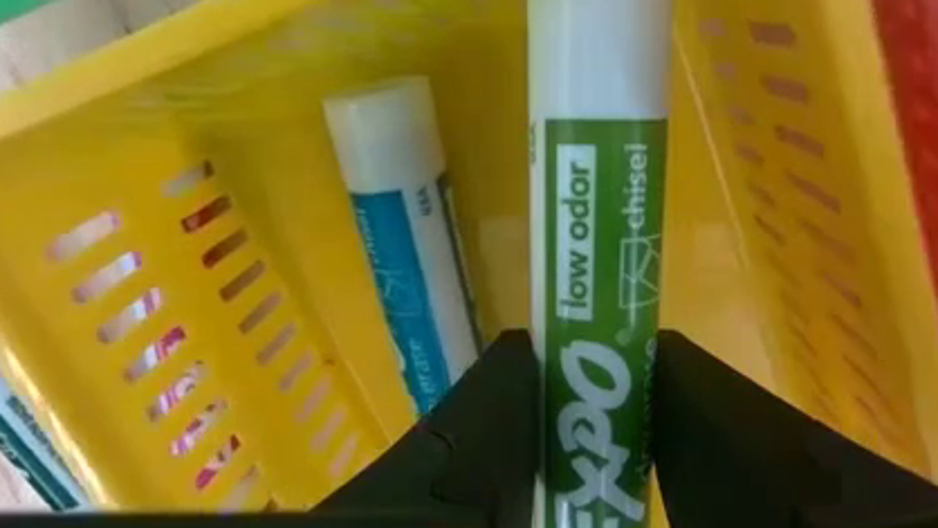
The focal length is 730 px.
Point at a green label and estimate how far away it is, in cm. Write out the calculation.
Location: (600, 153)
Edges: (545, 358), (651, 359)
Size in the image = sqrt((651 - 545)**2 + (359 - 358)**2) = 106 px
Actual size ~ 1.3 cm
Depth = focal length * actual size / size in the image = 730 * 1.3 / 106 = 9.0 cm
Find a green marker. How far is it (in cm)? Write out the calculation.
Location: (600, 7)
Edges: (532, 297), (656, 297)
Size in the image = 656 - 532 = 124 px
Actual size ~ 1.5 cm
Depth = focal length * actual size / size in the image = 730 * 1.5 / 124 = 8.8 cm
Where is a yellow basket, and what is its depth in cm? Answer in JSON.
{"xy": [146, 167], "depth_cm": 12.2}
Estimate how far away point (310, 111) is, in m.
0.136
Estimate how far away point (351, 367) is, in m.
0.156
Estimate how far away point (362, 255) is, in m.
0.146
